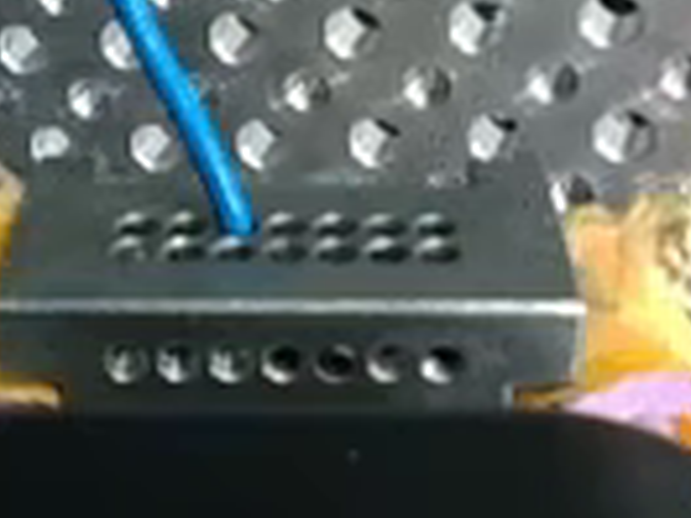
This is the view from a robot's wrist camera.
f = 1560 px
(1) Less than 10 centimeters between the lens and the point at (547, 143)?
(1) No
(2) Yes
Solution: 1
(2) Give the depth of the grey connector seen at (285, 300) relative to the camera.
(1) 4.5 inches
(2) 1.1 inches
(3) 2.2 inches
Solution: 1
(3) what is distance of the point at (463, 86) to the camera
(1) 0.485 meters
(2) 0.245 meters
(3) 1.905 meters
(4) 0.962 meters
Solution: 2
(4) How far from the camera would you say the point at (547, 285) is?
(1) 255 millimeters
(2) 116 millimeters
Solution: 2
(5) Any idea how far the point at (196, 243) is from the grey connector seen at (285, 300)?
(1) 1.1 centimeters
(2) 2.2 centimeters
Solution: 1
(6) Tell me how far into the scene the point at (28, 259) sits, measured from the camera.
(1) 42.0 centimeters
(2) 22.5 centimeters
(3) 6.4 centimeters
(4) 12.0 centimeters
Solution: 4
